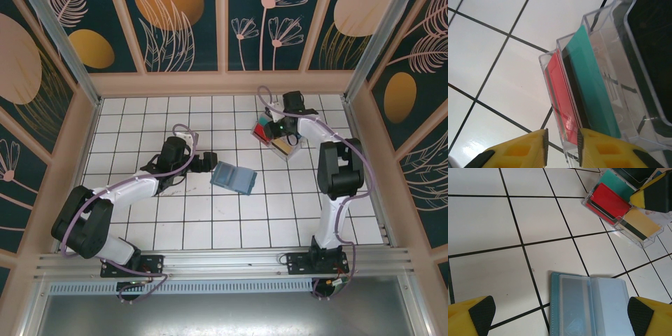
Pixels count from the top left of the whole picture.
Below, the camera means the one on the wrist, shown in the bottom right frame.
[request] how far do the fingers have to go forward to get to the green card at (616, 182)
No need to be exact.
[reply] 26 cm
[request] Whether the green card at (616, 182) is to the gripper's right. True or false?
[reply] True
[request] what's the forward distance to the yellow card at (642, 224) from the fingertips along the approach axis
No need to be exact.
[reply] 25 cm
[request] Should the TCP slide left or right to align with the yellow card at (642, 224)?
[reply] Right
